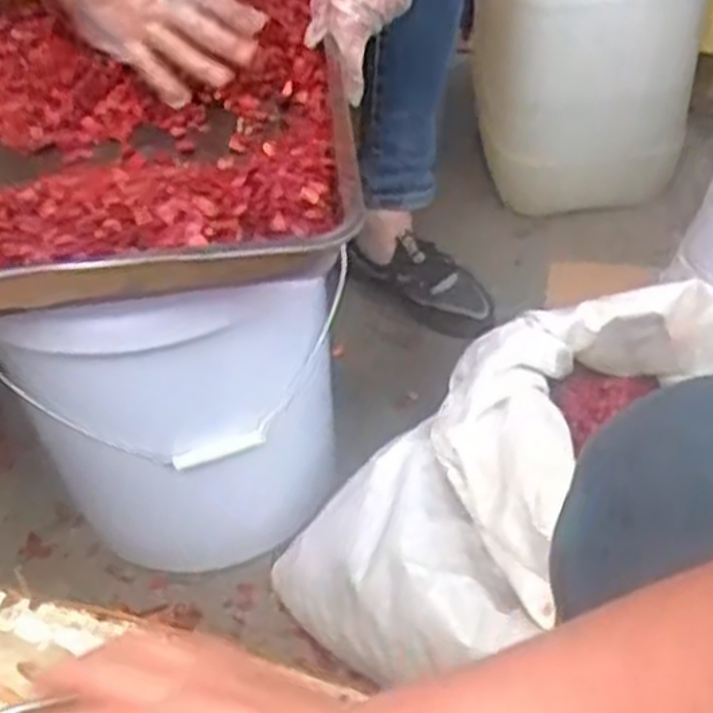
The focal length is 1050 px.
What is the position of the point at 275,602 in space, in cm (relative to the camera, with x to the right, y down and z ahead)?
(-7.8, 23.7, 99.6)

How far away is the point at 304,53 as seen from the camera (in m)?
0.92

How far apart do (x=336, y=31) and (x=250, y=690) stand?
1.950ft

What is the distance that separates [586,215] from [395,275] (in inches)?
11.70

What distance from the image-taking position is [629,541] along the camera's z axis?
18.81 inches

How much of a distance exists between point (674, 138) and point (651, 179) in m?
0.06

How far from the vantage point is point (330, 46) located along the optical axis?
885 millimetres

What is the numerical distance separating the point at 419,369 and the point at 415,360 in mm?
14

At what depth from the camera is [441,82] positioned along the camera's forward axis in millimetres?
1148

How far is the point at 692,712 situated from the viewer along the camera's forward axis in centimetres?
35.5

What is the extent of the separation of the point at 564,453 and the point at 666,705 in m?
0.50

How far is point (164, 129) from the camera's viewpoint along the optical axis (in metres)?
0.90

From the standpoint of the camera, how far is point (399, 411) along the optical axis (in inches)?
46.29

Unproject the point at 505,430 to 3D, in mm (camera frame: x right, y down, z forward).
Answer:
(122, 61, 855)

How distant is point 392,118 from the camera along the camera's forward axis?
3.818 feet

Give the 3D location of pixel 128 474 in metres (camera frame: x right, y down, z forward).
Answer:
(-0.199, 0.103, 0.907)

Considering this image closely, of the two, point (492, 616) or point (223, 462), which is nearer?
point (492, 616)

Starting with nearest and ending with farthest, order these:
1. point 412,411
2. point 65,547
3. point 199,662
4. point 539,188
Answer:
point 199,662 < point 65,547 < point 412,411 < point 539,188

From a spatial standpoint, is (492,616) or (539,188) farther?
(539,188)

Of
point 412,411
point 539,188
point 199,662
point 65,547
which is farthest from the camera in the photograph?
point 539,188

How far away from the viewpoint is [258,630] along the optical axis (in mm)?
986

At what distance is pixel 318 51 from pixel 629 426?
54.4 centimetres

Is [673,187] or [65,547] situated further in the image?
[673,187]
